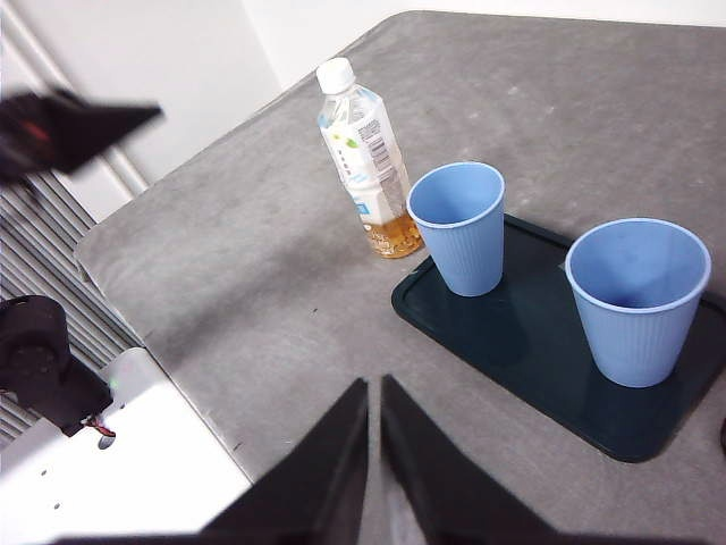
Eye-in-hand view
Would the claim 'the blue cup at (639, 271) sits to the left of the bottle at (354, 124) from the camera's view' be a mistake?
Yes.
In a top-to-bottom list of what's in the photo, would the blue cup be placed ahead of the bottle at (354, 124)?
No.
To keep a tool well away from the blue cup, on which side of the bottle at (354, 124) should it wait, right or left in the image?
Left.
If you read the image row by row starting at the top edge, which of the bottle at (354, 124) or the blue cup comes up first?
The bottle.
